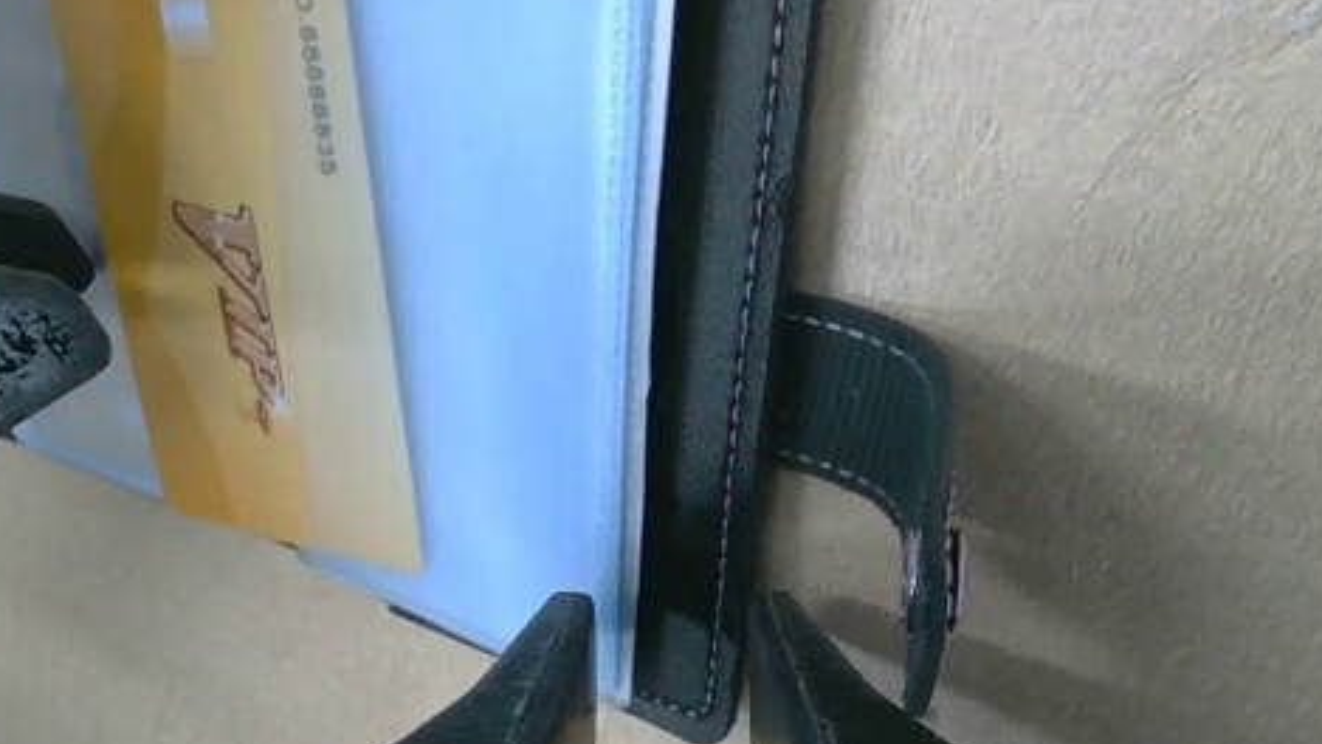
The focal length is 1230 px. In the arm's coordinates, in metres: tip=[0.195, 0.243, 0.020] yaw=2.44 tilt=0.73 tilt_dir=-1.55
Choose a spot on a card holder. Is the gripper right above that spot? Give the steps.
Card holder: pixel (663, 556)
Going straight down, the gripper lands at: (688, 601)
Offset right in the picture ≈ -0.003 m
Offset up in the picture ≈ 0.005 m
Picture right, in the arm's axes = (cos(yaw), sin(yaw)) = (cos(2.44), sin(2.44)) = (-0.764, 0.645)
Picture up, in the arm's axes = (-sin(yaw), cos(yaw)) = (-0.645, -0.764)
Move = offset right · picture right + offset up · picture up = -0.003 · (-0.764, 0.645) + 0.005 · (-0.645, -0.764) = (-0.001, -0.006) m
New position = tip + move = (0.195, 0.243) + (-0.001, -0.006) = (0.194, 0.237) m
Length of the move = √((-0.001)² + (-0.006)²) = 0.006 m
Lined up (within 0.02 m)? 0.006 < 0.02, so yes
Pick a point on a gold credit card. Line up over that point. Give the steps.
Gold credit card: pixel (198, 4)
Going straight down, the gripper lands at: (688, 601)
Offset right in the picture ≈ -0.067 m
Offset up in the picture ≈ 0.070 m
Picture right, in the arm's axes = (cos(yaw), sin(yaw)) = (cos(2.44), sin(2.44)) = (-0.764, 0.645)
Picture up, in the arm's axes = (-sin(yaw), cos(yaw)) = (-0.645, -0.764)
Move = offset right · picture right + offset up · picture up = -0.067 · (-0.764, 0.645) + 0.070 · (-0.645, -0.764) = (0.006, -0.097) m
New position = tip + move = (0.195, 0.243) + (0.006, -0.097) = (0.201, 0.146) m
Length of the move = √(0.006² + (-0.097)²) = 0.097 m
Already lined up (within 0.02 m)? 0.097 ≥ 0.02, so no
